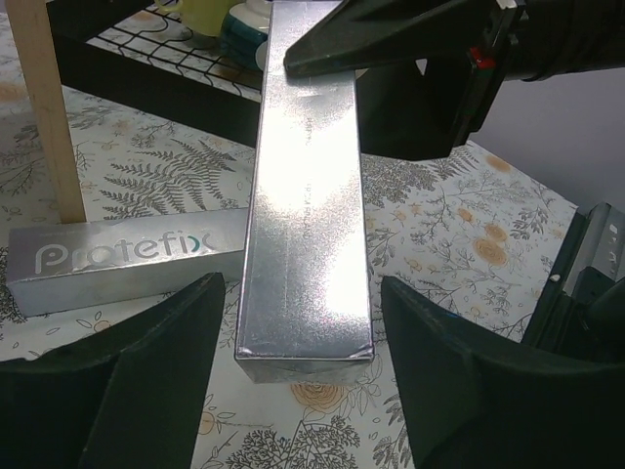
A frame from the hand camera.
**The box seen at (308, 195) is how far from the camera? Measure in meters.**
0.127 m

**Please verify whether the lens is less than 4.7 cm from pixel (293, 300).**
no

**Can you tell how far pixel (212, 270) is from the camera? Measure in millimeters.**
276 mm

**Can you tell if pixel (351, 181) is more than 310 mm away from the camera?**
no

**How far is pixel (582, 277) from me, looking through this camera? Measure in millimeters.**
419 mm

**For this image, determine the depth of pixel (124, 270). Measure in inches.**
9.4 in

